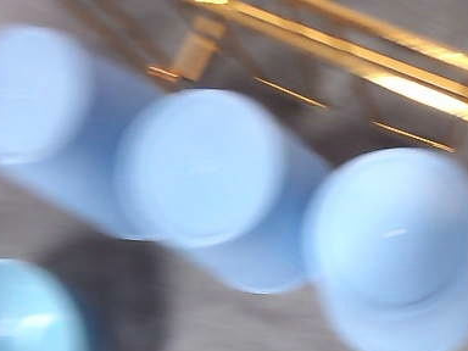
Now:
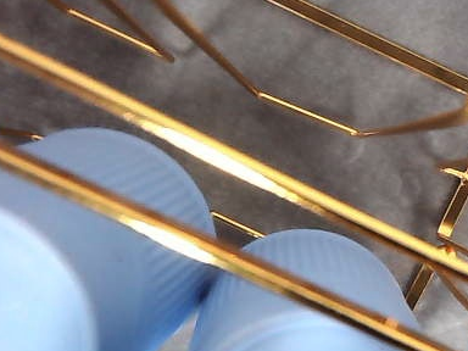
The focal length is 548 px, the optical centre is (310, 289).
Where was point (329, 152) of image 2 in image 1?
hidden
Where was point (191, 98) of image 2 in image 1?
[335, 133]
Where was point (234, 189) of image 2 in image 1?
hidden
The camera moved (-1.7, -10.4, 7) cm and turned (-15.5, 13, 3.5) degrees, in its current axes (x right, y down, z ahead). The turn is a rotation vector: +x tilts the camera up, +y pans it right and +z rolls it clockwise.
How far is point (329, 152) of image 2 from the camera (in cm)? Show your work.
In image 1: hidden, so can't triangulate
Depth by eye ≈ 23.3 cm
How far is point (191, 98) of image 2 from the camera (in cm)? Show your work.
In image 1: (335, 133)
Lens distortion: small
Without the rotation = (335, 133) rotated by (15.5, -13, -3.5) degrees = (188, -48)
Disparity in y = -48 - 98 = -146 px
Pixels from centre = -48 - 289 = -337 px
Depth = (focal length · move down - pixels from centre · move ahead) / disparity = (548 · (-10.4) - (-337) · 7) / (-146) = (-5699.2 - (-2359)) / (-146) = -3340.2 / (-146) = 22.9 cm
